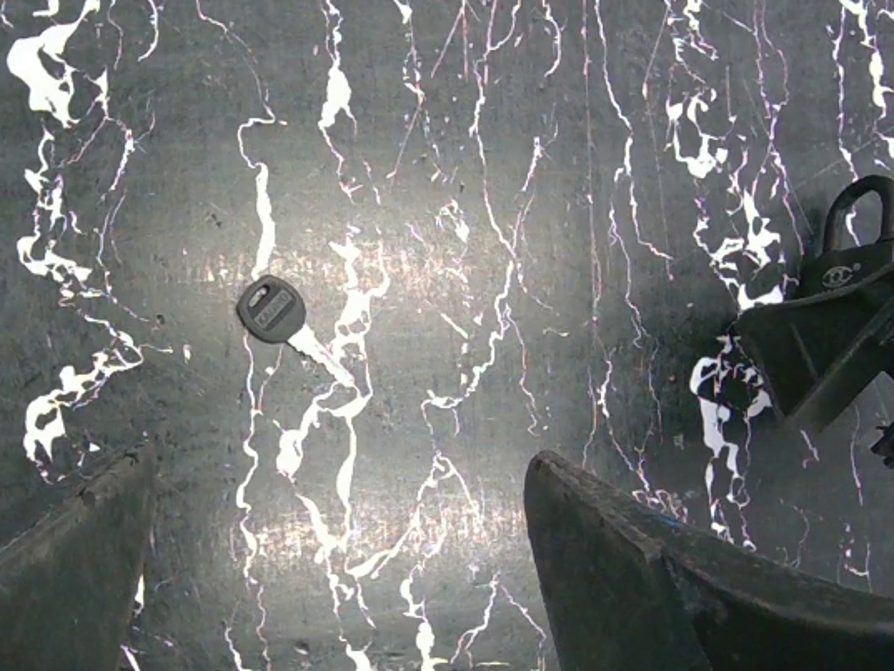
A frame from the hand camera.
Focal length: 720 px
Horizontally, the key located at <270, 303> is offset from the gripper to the left.
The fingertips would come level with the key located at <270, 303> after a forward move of 0.147 m.
